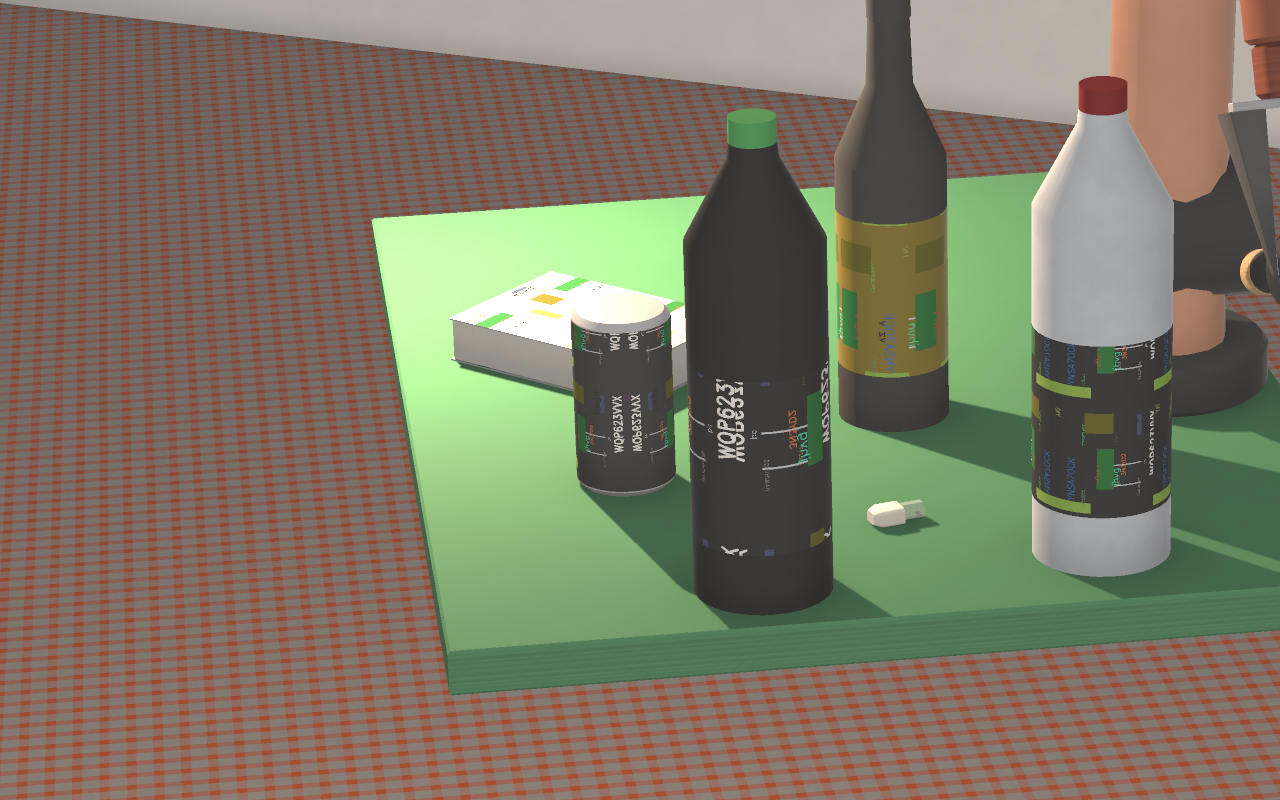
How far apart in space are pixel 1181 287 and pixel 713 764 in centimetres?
167.7

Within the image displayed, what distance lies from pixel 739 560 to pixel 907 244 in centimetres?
33.3

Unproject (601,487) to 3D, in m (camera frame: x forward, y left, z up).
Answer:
(2.959, 0.025, -0.058)

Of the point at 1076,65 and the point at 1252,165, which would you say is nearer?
the point at 1252,165

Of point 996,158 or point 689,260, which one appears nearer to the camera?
point 689,260

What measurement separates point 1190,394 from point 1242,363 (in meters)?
0.044

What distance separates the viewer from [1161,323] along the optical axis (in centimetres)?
276.8

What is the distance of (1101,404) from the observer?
9.090 ft

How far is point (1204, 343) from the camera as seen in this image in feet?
10.086

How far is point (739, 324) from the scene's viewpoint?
2707 millimetres

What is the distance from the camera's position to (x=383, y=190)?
20.979 ft

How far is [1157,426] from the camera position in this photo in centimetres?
279.1

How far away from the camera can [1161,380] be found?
2782mm

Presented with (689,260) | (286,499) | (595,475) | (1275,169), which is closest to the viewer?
(689,260)

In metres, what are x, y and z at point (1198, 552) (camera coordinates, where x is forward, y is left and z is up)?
(2.844, -0.355, -0.097)

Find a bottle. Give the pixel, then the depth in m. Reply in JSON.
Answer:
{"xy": [1102, 347], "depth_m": 2.757}

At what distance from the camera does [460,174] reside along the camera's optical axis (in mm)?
6449

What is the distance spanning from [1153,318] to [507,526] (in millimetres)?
454
